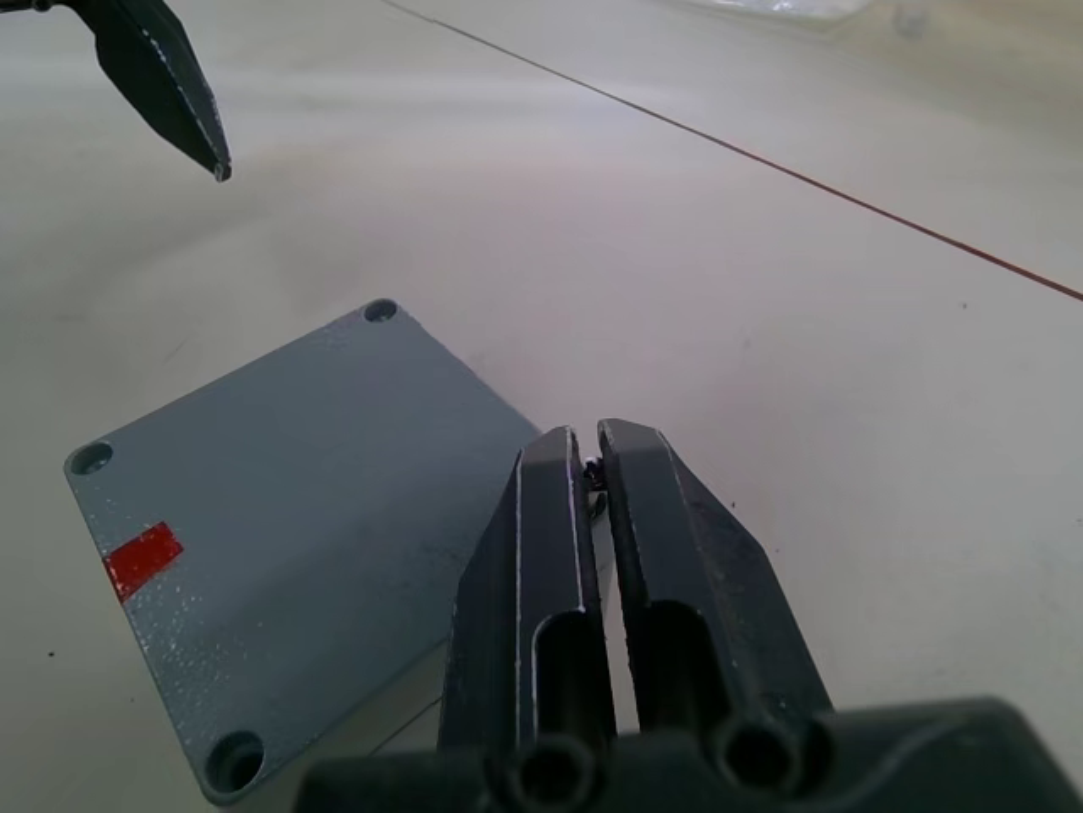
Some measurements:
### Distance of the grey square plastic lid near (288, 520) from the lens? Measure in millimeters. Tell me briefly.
The grey square plastic lid near (288, 520) has a depth from the camera of 103mm.

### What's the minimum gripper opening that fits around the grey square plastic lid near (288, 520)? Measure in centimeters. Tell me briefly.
The estimated width of the grey square plastic lid near (288, 520) is 6.6cm.

